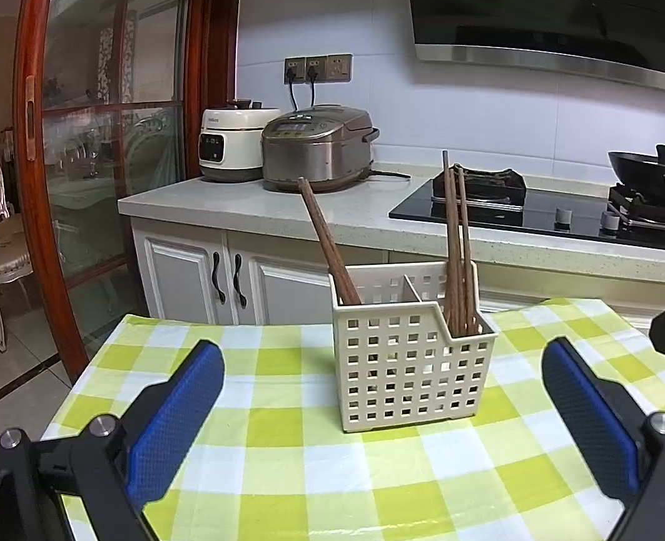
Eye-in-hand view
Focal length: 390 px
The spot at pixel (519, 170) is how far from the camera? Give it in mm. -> roughly 1066 mm
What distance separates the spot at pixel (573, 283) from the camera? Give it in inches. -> roughly 22.9 in
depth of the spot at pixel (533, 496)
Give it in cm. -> roughly 26.1 cm
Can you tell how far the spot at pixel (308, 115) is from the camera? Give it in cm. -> roughly 94.3 cm
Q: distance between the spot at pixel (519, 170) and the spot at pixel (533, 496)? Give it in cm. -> roughly 103.7 cm
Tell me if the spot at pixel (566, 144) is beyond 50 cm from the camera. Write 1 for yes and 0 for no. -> 1
